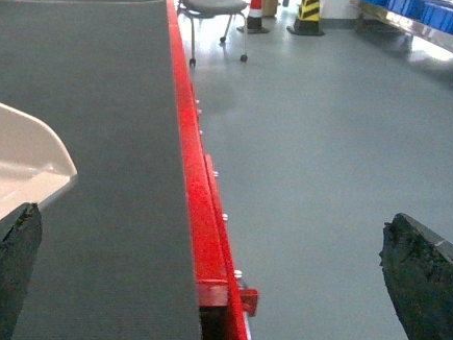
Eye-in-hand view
Input: the red edge strip at (192, 176) less than 0.3 m from the end effector fingertips
Output: no
